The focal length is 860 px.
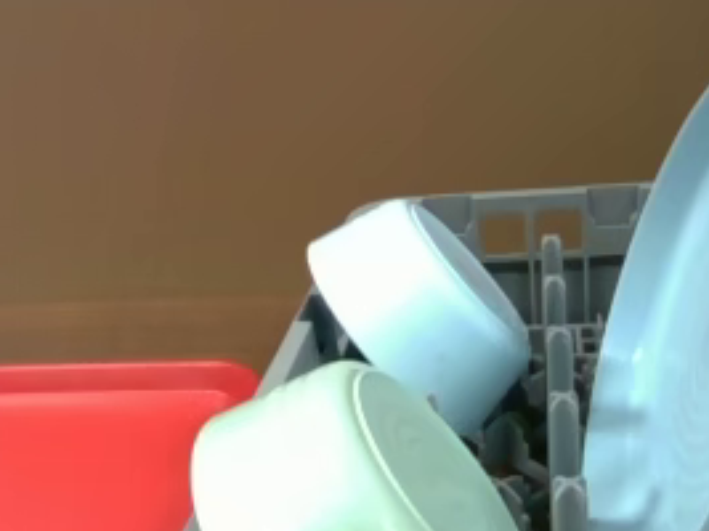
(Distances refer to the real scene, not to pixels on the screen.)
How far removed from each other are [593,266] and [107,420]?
0.300m

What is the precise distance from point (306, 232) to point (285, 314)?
0.062 m

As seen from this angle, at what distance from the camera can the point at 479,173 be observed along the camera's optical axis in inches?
23.27

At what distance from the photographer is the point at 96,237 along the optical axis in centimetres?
67.0

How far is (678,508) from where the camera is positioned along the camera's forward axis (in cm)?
30.3

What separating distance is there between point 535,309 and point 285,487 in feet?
0.978

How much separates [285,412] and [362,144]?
37.6 centimetres

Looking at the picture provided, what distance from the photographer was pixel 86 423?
1.684 feet

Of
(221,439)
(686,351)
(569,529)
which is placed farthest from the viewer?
(686,351)

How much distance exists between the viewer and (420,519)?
22.1 centimetres

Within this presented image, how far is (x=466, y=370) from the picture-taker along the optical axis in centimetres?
35.8

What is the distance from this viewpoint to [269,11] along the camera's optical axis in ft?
1.895

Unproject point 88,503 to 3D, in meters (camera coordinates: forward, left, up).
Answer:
(0.437, 0.135, -0.121)

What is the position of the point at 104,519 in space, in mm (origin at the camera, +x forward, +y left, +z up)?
(423, 123, -125)

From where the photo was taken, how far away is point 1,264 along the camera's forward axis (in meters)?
0.695

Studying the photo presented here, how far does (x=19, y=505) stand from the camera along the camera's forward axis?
0.443 meters

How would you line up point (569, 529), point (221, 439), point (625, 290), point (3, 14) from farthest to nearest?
1. point (3, 14)
2. point (625, 290)
3. point (569, 529)
4. point (221, 439)

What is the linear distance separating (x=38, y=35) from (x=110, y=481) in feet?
1.085

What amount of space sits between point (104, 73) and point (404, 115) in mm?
213

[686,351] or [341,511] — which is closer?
[341,511]

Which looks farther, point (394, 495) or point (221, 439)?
point (221, 439)

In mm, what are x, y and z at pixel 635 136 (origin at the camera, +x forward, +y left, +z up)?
(561, -185, 84)

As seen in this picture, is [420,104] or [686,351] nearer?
[686,351]
